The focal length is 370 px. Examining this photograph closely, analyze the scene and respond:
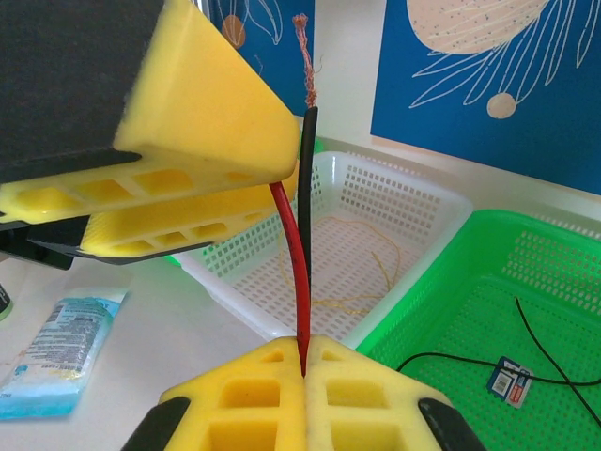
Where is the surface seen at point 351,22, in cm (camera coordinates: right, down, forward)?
(8.2, -31.5, 56.8)

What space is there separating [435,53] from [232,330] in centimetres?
46.9

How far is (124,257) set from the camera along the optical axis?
0.11 m

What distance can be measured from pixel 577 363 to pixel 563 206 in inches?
8.50

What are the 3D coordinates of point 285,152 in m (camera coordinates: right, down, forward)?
(-0.003, -0.016, 0.083)

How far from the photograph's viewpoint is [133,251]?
0.11 metres

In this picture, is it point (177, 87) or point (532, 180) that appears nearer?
point (177, 87)

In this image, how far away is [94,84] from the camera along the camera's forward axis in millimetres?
62

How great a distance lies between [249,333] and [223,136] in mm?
415

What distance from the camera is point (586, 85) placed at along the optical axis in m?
0.44

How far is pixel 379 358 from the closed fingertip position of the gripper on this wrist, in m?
0.29

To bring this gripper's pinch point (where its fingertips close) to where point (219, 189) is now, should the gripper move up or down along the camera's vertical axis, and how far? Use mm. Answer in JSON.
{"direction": "up", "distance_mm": 42}

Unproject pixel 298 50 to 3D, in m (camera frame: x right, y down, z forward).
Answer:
(-0.001, -0.309, 0.649)

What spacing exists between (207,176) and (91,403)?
413 mm

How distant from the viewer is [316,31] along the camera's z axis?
2.005 feet

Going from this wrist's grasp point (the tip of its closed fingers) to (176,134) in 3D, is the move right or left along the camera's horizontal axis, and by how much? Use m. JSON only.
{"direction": "left", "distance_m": 0.022}

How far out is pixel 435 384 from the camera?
0.40m

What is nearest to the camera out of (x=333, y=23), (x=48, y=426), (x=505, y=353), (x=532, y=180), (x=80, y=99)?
(x=80, y=99)

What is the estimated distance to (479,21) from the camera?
0.47m

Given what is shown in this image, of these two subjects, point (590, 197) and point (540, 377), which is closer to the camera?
point (540, 377)

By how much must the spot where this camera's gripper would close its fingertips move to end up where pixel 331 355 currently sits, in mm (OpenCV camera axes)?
(6, -5, -12)

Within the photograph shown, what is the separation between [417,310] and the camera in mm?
400

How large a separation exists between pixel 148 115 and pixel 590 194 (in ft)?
1.95

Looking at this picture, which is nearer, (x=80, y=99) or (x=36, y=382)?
(x=80, y=99)

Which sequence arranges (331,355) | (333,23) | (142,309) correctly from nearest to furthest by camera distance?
(331,355), (142,309), (333,23)

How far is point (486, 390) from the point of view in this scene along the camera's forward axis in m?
0.39

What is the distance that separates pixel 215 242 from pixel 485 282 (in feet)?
1.64
